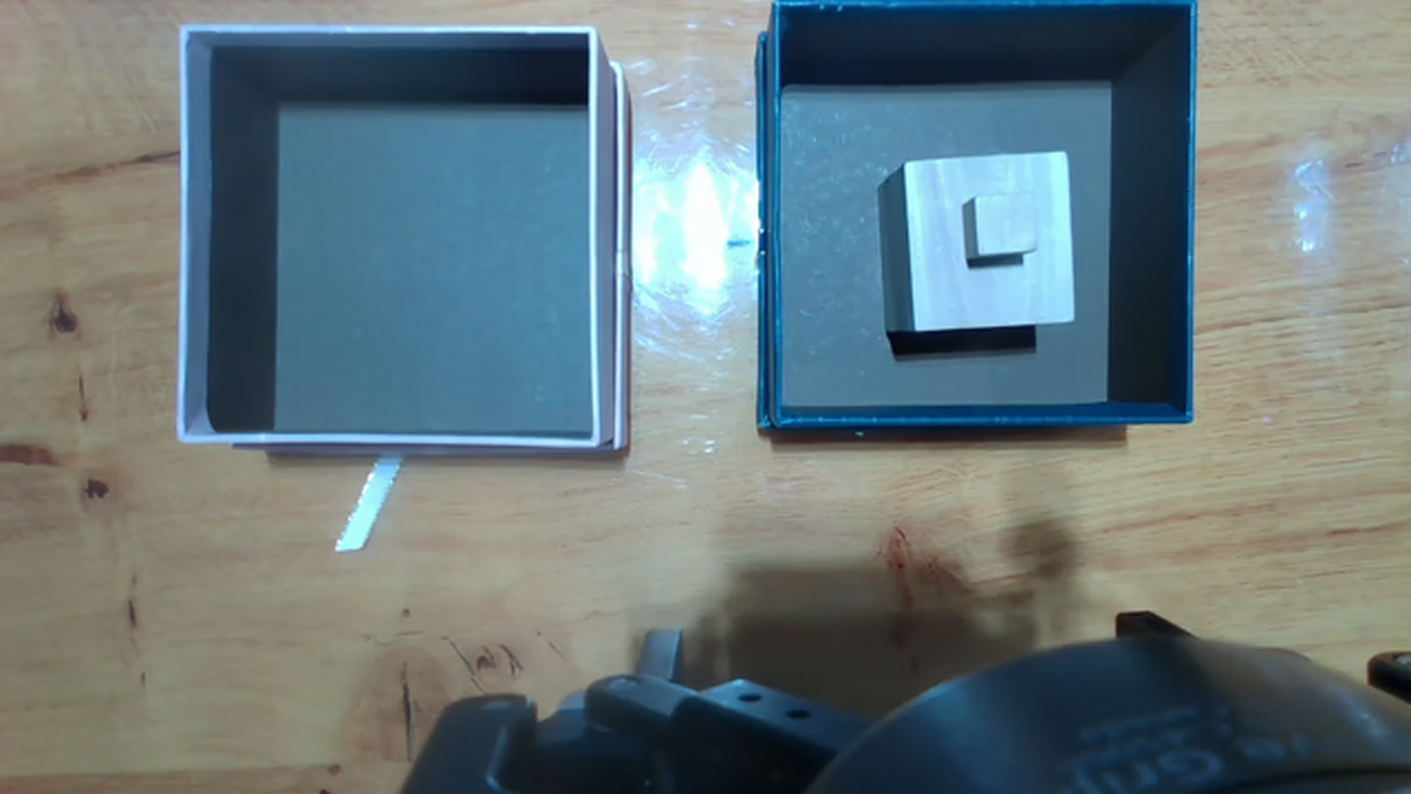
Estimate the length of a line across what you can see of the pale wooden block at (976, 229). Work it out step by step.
Physical size: about 6.1 cm
Endpoints: (972, 156), (982, 328)
Apparent size = sqrt((982 - 972)^2 + (328 - 156)^2) = 172 px
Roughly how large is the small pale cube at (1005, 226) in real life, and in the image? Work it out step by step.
Physical size: about 2.3 cm
Endpoints: (964, 231), (1034, 224)
Apparent size = sqrt((1034 - 964)^2 + (231 - 224)^2) = 70 px
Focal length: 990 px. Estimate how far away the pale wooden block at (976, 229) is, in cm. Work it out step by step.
Depth = focal length * physical size / apparent size = 990 * 6.1 / 172 = 35.1 cm
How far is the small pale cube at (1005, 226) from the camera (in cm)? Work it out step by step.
Depth = focal length * physical size / apparent size = 990 * 2.3 / 70 = 32.5 cm
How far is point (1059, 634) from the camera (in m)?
0.428
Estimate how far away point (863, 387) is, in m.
0.422
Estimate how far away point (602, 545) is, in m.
0.428
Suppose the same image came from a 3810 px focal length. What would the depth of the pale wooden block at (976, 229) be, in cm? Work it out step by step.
Depth = focal length * physical size / apparent size = 3810 * 6.1 / 172 = 135.1 cm
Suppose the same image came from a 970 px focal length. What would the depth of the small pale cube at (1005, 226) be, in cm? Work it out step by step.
Depth = focal length * physical size / apparent size = 970 * 2.3 / 70 = 31.9 cm
